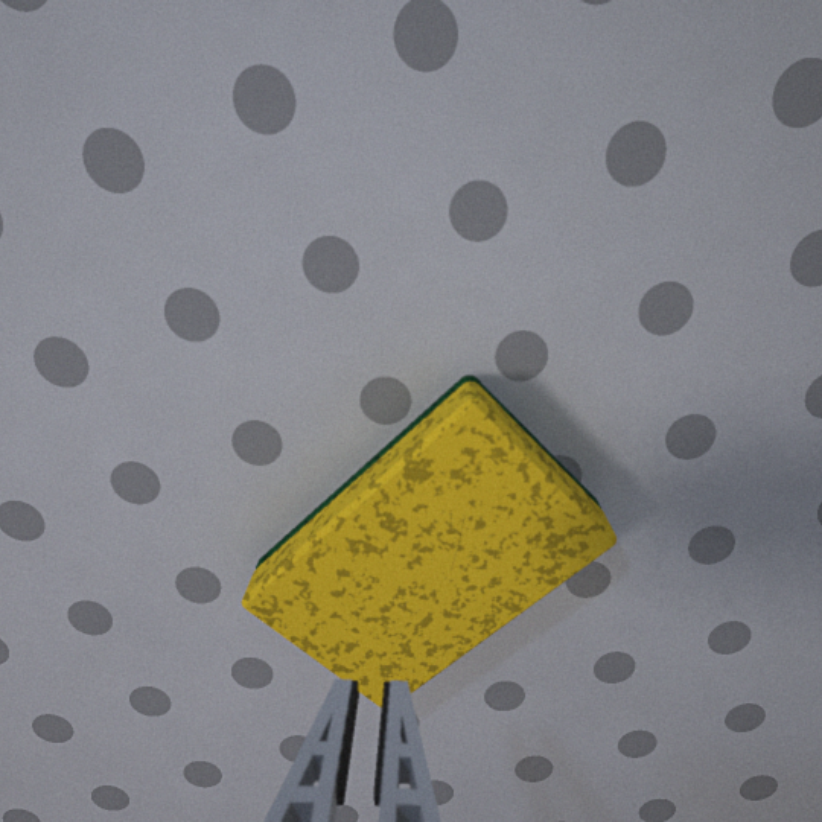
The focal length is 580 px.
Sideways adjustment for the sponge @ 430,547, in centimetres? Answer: My estimate is 1.3 centimetres to the right.
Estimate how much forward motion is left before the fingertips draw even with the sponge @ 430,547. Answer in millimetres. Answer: Looks like 67 millimetres.
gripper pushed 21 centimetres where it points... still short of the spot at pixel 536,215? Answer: no
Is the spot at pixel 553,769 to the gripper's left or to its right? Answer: Easy: right.
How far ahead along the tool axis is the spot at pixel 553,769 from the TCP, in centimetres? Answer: That'd be 9.4 centimetres.
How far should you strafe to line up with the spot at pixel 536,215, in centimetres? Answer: 4.6 centimetres to the right.
